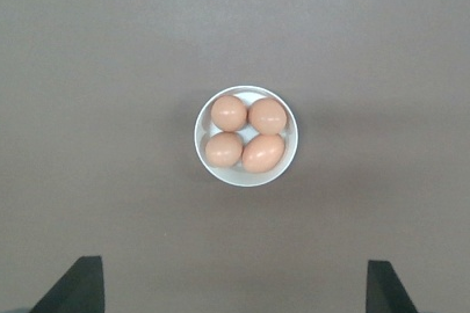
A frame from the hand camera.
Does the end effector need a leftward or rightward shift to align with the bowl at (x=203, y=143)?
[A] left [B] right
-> A
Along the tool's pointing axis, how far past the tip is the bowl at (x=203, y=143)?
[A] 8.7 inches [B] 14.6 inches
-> B
